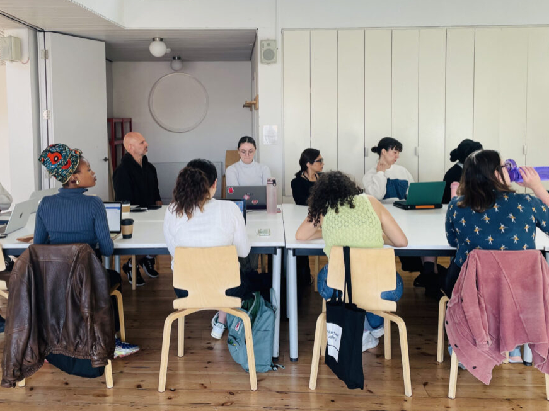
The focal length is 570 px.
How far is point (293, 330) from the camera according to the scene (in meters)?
3.36

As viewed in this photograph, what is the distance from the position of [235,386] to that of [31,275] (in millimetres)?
1202

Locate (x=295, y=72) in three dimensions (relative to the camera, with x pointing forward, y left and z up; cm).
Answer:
(644, -23, 150)

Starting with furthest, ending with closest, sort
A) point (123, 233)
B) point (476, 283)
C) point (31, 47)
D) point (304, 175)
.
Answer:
point (31, 47) → point (304, 175) → point (123, 233) → point (476, 283)

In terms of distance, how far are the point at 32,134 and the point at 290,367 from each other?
429cm

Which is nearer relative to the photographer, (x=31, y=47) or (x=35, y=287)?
(x=35, y=287)

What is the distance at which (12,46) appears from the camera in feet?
19.5

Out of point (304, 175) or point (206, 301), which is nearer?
point (206, 301)

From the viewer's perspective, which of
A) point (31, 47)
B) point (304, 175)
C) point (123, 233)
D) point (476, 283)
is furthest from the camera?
point (31, 47)

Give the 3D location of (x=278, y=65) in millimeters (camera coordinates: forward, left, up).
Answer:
(6419, -41, 1571)

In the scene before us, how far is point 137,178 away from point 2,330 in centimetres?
182

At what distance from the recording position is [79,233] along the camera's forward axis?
307 centimetres

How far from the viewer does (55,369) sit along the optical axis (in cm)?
329

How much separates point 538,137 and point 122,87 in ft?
19.7

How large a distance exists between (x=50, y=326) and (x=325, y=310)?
4.79ft

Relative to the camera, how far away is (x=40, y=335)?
2889 mm

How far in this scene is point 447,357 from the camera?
347 centimetres

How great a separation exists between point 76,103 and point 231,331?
166 inches

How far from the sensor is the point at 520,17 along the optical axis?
636 centimetres

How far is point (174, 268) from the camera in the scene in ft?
9.57

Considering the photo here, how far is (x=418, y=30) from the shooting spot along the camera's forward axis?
252 inches

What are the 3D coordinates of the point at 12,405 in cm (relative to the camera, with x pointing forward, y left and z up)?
(284, 131, -101)

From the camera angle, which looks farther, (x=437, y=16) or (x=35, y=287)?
(x=437, y=16)
